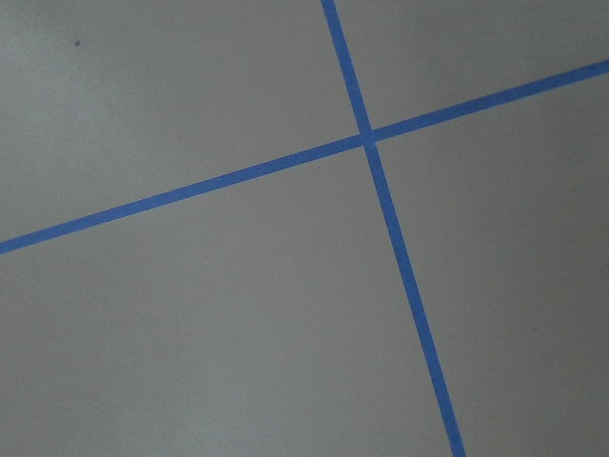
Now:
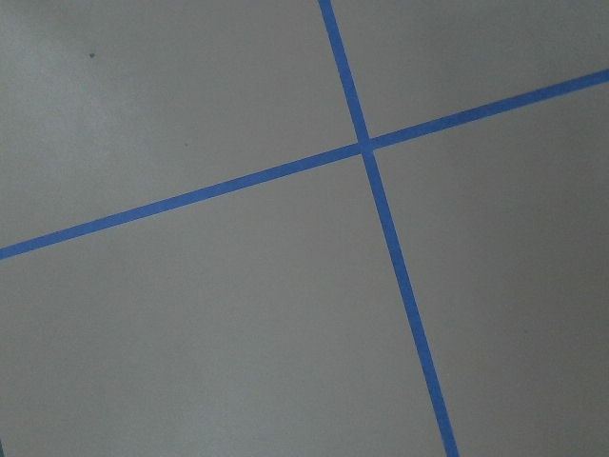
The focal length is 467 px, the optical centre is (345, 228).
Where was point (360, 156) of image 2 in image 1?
[361, 148]
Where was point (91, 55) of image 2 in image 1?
[77, 43]
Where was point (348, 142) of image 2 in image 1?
[350, 133]
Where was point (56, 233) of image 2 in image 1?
[44, 231]
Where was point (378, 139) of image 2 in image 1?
[380, 131]
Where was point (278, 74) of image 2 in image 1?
[275, 63]
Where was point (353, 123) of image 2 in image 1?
[354, 113]
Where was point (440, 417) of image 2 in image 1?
[445, 416]
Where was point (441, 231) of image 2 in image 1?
[446, 226]
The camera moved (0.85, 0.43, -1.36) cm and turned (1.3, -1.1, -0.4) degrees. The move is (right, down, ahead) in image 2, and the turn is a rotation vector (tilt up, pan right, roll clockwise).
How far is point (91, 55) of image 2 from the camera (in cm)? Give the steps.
Match in image 1: (77, 43)
Lens distortion: small
Corrected for the turn = (77, 43) rotated by (-1.3, 1.1, 0.4) degrees = (92, 55)
Disparity in x = 92 - 91 = 1 px, too small to triangulate
Depth by eye ~ 41.0 cm
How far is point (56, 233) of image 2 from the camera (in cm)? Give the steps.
Match in image 1: (44, 231)
Lens distortion: small
Corrected for the turn = (44, 231) rotated by (-1.3, 1.1, 0.4) degrees = (56, 239)
Disparity in y = 239 - 233 = 6 px, too small to triangulate
Depth by eye ~ 40.9 cm
